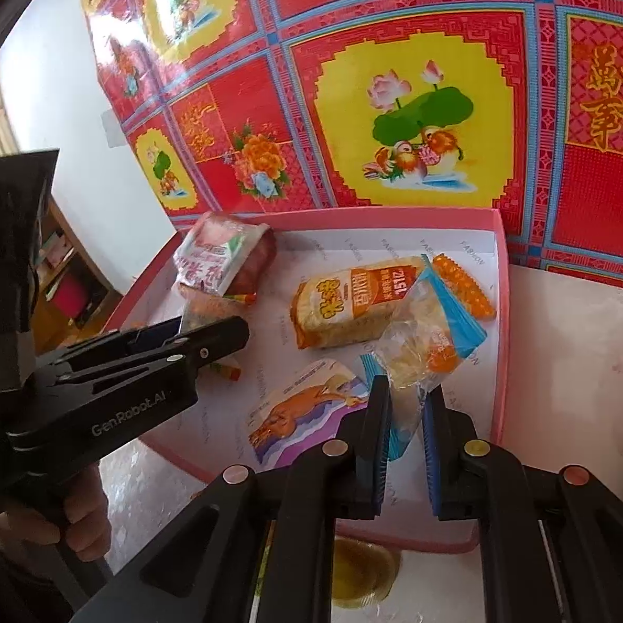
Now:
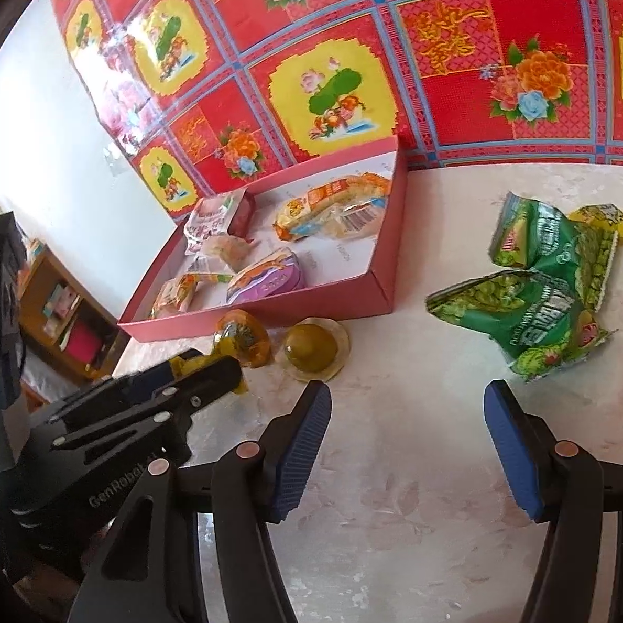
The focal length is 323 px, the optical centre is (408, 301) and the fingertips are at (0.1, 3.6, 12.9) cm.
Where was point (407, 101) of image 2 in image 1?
[532, 169]
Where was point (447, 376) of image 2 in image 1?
out of view
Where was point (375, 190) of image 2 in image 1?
[459, 302]
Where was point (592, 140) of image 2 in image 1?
out of view
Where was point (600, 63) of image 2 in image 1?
out of view
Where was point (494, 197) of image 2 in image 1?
[611, 342]
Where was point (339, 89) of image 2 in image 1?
[429, 116]
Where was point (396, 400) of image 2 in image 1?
out of view
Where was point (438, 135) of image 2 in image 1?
[556, 228]
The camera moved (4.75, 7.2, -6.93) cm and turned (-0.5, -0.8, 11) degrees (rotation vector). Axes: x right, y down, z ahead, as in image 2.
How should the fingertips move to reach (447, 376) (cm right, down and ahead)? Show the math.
Same point in image 1: out of view, so can't triangulate
Depth ≈ 12.8 cm
Right of the camera = (x - centre x) · depth / focal length = (447 - 408) · 12.8 / 323 = 1.5 cm
Down from the camera = (y - centre y) · depth / focal length = (376 - 301) · 12.8 / 323 = 3.0 cm
From the fingertips = (right, down, depth) - fingertips = (1.5, 3.0, 12.8) - (0.1, 3.6, 12.9) = (1.4, -0.6, -0.1) cm
Between the fingers? yes
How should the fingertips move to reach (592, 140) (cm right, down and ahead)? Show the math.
Same point in image 1: out of view, so can't triangulate
Depth ≈ 18.5 cm
Right of the camera ≈ 13.4 cm
Down from the camera ≈ -11.7 cm
From the fingertips = (right, down, depth) - fingertips = (13.4, -11.7, 18.5) - (0.1, 3.6, 12.9) = (13.3, -15.3, 5.6) cm
Between the fingers? no
